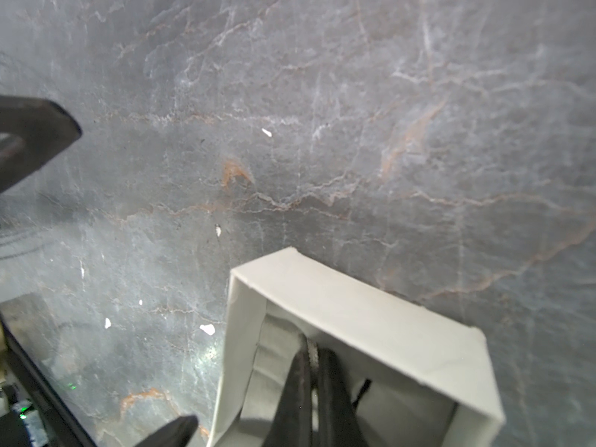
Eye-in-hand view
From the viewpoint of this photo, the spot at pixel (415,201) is 80 millimeters away.
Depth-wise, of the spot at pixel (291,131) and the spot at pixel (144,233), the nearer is the spot at pixel (291,131).
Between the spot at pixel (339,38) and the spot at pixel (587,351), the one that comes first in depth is the spot at pixel (587,351).
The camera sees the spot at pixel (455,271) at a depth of 76 millimeters.
